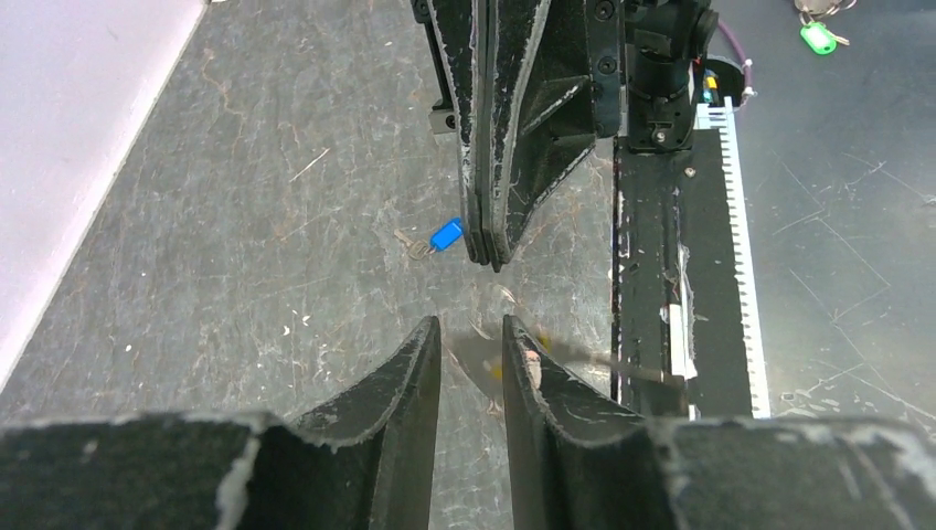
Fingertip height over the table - 13 inches.
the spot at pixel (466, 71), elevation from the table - 15 inches.
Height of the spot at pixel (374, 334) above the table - 0 inches.
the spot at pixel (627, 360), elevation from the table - 0 inches.
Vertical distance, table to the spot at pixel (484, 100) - 14 inches.
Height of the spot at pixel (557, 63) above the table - 14 inches.
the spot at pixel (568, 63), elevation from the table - 13 inches.
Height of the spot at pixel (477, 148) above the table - 14 inches.
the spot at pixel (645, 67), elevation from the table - 2 inches.
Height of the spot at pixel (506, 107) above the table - 14 inches.
